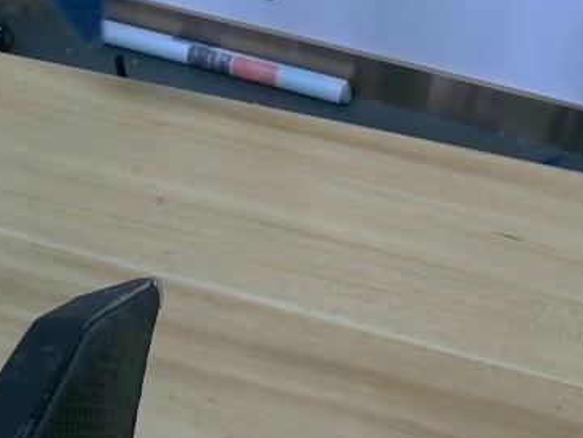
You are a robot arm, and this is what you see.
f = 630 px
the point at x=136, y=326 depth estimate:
0.094m.
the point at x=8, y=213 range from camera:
0.279m.
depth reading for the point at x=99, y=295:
0.093m.
